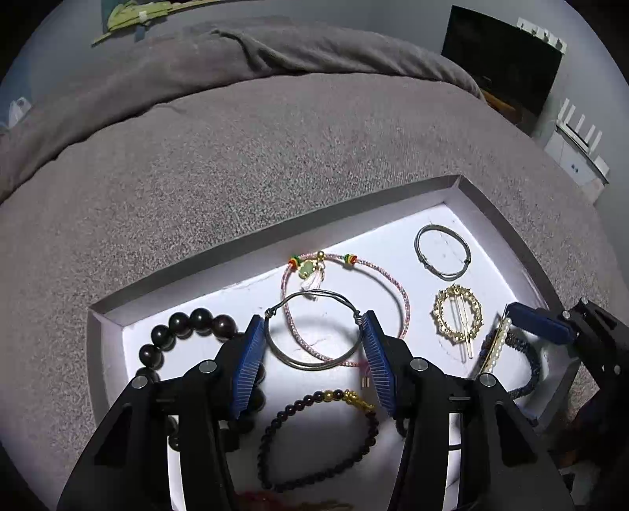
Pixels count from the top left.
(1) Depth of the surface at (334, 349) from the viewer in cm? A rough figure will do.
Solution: 13
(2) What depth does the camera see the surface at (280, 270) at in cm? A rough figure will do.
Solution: 15
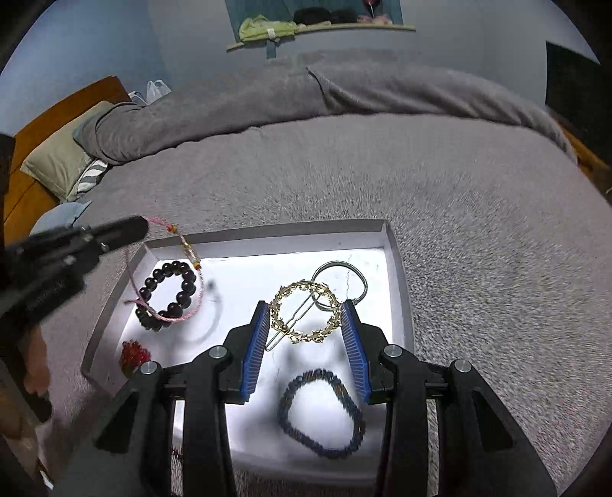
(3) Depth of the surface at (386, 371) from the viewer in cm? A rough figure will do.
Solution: 7
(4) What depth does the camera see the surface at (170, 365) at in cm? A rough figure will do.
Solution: 17
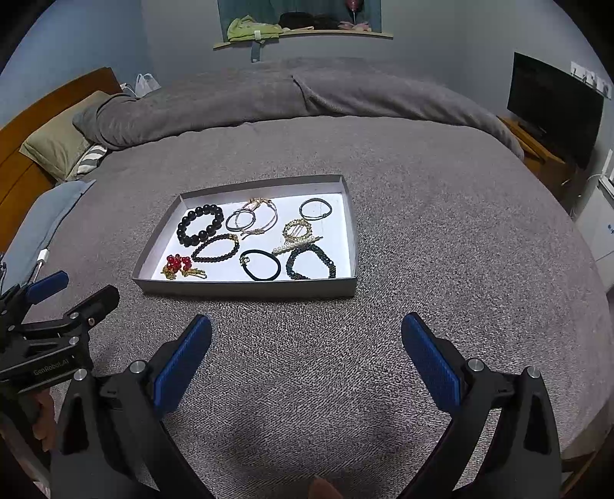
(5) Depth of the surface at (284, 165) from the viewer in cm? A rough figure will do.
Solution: 45
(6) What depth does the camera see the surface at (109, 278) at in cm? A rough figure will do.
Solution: 31
